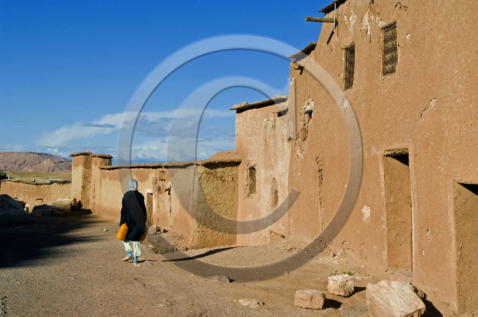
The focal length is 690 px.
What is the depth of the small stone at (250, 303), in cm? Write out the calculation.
Endpoints: (237, 301), (263, 305)
True size ≈ 32.2 cm
Size in pixels = sqrt((263 - 237)^2 + (305 - 301)^2) = 26 px
Depth = focal length * true size / size in pixels = 690 * 32.2 / 26 = 854.5 cm
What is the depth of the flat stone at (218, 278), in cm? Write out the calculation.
Endpoints: (208, 278), (229, 280)
True size ≈ 33.6 cm
Size in pixels = sqrt((229 - 208)^2 + (280 - 278)^2) = 21 px
Depth = focal length * true size / size in pixels = 690 * 33.6 / 21 = 1104.0 cm
